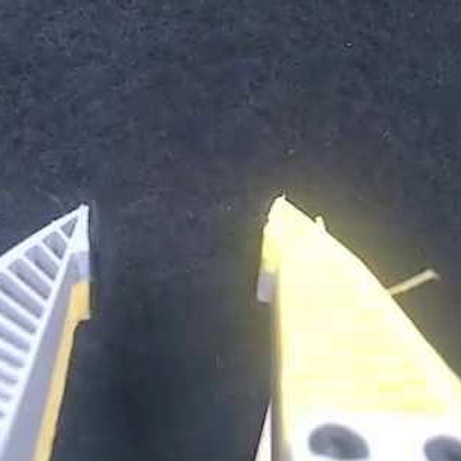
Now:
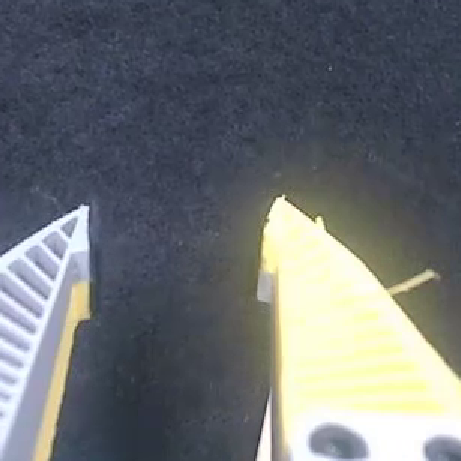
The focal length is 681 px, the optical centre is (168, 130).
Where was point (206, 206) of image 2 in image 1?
[218, 179]
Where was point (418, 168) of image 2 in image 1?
[433, 149]
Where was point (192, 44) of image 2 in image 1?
[210, 13]
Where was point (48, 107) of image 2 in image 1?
[61, 72]
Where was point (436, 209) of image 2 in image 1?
[449, 191]
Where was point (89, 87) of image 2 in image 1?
[103, 54]
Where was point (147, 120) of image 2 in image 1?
[162, 90]
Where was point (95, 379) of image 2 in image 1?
[101, 348]
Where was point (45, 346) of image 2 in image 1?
on the gripper
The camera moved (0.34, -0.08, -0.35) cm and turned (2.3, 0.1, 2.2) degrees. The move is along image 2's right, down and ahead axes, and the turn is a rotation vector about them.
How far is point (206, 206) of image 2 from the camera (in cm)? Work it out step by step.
In image 1: (218, 179)
Lens distortion: small
With the camera's turn undone = (218, 179) rotated by (-2.3, -0.1, -2.2) degrees = (219, 205)
Disparity in x = 219 − 206 = 13 px
Pixels from centre = 219 − 168 = 51 px
Depth = (focal length × move right − pixels from centre × move ahead) / disparity = (681 × 0.34 − 51 × (-0.35)) / 13 = (231.54 − (-17.85)) / 13 = 249.39 / 13 = 19.2 cm
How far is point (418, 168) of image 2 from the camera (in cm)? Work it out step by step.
In image 1: (433, 149)
Lens distortion: small
With the camera's turn undone = (433, 149) rotated by (-2.3, -0.1, -2.2) degrees = (433, 166)
Disparity in x = 433 − 418 = 15 px
Pixels from centre = 433 − 168 = 265 px
Depth = (focal length × move right − pixels from centre × move ahead) / disparity = (681 × 0.34 − 265 × (-0.35)) / 15 = (231.54 − (-92.75)) / 15 = 324.29 / 15 = 21.6 cm
